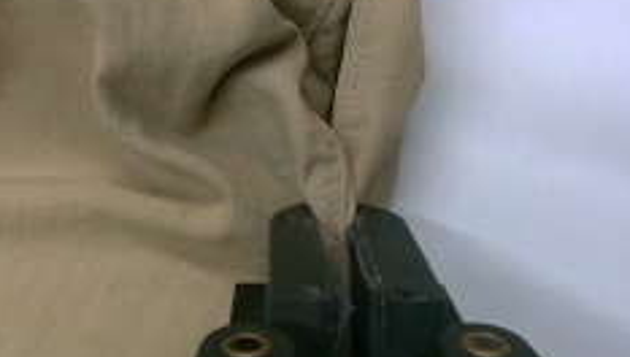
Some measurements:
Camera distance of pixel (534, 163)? about 0.120 m
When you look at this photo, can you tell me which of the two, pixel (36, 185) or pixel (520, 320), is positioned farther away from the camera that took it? pixel (36, 185)
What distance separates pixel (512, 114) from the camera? about 0.125 m
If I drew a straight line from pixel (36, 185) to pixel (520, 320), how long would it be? about 0.107 m
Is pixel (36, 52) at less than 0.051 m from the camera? nope
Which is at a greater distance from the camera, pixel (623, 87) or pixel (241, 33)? pixel (623, 87)
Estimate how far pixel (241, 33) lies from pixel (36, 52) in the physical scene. about 0.052 m
